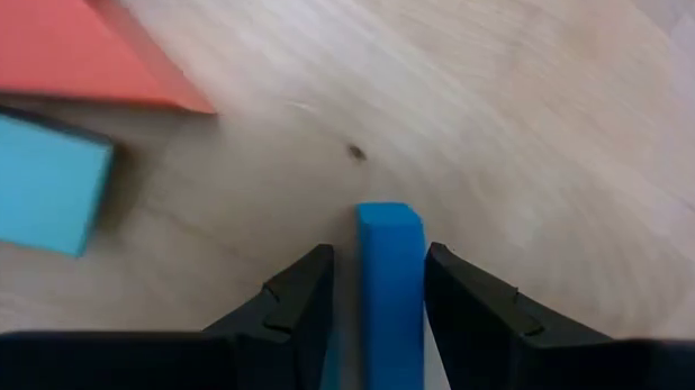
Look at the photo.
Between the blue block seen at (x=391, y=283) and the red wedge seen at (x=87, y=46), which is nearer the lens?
red wedge
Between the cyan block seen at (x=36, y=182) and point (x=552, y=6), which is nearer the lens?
cyan block seen at (x=36, y=182)
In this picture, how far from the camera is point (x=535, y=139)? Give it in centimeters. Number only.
11.3
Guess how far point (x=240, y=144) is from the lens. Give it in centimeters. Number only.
10.6
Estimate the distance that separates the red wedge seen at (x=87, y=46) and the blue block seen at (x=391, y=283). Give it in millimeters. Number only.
85
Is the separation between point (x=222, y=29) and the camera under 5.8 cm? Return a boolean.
False
